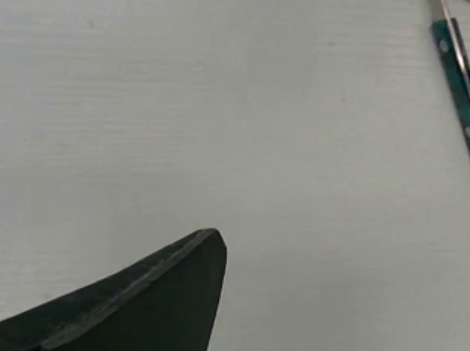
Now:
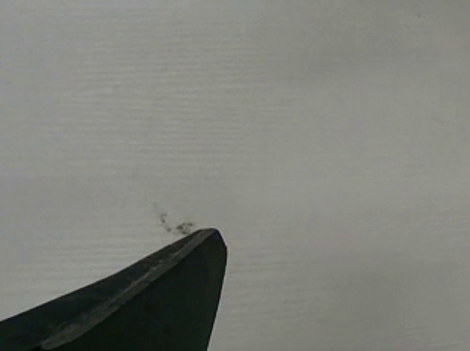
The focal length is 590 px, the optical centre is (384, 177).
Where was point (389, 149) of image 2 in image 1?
[309, 235]
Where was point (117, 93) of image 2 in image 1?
[9, 174]
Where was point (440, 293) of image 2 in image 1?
out of view
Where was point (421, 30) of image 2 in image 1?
[346, 115]
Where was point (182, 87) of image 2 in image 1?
[84, 169]
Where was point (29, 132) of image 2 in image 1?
out of view
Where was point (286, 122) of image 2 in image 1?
[198, 206]
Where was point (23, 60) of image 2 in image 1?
out of view
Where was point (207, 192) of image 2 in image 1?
hidden
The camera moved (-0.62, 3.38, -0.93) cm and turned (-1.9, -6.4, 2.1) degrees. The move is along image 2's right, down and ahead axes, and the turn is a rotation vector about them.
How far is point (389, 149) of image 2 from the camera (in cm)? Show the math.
In image 1: (309, 235)
Lens distortion: small
Corrected for the turn = (309, 235) rotated by (1.9, 6.4, -2.1) degrees = (377, 216)
Disparity in y = 216 - 149 = 67 px
Pixels from centre = 216 - 177 = 39 px
Depth = (focal length * move down - pixels from centre * move ahead) / disparity = (590 * 3.38 - 39 * (-0.93)) / 67 = (1994.2 - (-36.27)) / 67 = 2030.47 / 67 = 30.3 cm
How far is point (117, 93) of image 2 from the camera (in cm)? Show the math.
In image 1: (9, 174)
Lens distortion: too large to triangulate
Estimated depth: about 26.7 cm
